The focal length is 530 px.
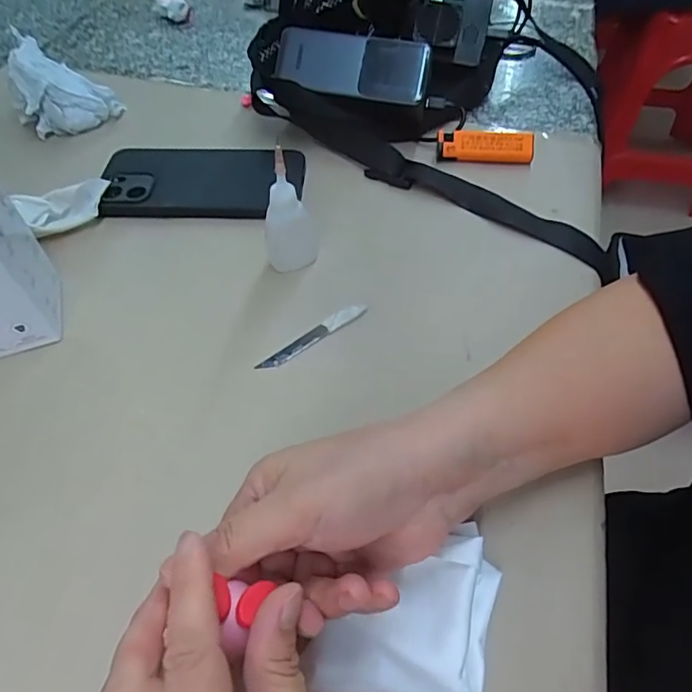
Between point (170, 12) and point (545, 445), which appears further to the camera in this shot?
point (170, 12)

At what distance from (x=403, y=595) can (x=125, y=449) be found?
17.3 cm

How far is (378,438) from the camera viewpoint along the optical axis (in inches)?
8.49

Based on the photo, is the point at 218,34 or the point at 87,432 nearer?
the point at 87,432

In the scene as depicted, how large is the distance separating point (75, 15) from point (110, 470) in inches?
25.58

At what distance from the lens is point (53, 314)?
34.8 cm

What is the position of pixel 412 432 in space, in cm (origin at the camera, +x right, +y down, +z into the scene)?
(2.8, 3.6, 21.9)

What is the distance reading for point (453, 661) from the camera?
0.711ft

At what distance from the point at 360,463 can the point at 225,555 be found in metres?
0.061

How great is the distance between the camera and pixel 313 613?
0.206m

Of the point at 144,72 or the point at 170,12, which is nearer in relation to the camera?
the point at 144,72

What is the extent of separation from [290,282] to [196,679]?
26.5 cm

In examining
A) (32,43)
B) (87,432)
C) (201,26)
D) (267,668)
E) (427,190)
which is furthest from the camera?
(201,26)

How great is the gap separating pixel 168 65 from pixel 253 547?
556 millimetres

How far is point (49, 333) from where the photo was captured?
0.348 m

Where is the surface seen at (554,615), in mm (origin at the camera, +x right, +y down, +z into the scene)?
(99, 127, 248)

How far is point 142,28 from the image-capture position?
0.642m

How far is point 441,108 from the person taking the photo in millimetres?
454

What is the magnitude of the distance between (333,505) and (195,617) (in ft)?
0.192

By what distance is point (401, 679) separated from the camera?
8.85 inches

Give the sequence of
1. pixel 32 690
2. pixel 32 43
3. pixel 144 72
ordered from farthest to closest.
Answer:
pixel 144 72, pixel 32 43, pixel 32 690

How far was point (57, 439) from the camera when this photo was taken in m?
0.309

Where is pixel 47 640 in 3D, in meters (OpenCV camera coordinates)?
(-0.138, 0.136, 0.254)
